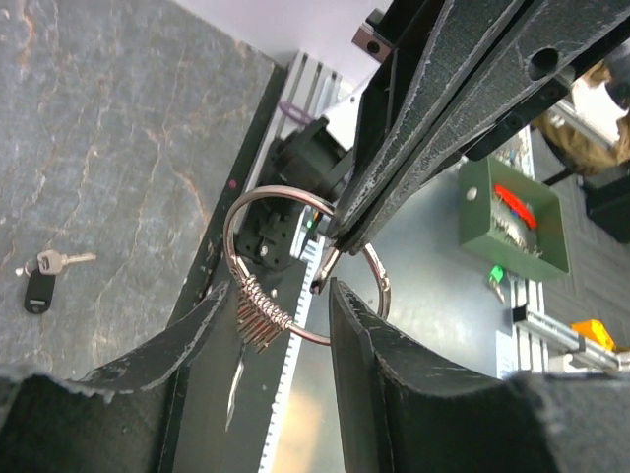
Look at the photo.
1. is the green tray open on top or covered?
It's open on top.
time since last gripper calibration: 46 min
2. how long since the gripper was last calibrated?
It was last calibrated 46 min ago.
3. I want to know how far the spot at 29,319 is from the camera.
37.6 centimetres
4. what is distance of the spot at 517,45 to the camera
12.6 centimetres
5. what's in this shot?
Black gripper fingers are at a copper-coloured metal ring that a second dark tool also reaches into, above a workbench with a grey veined panel, a key with a fob and a green tray of small items.
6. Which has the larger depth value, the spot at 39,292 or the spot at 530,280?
the spot at 530,280
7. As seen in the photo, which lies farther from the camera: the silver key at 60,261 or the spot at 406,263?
the spot at 406,263
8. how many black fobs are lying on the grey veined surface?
There is one.
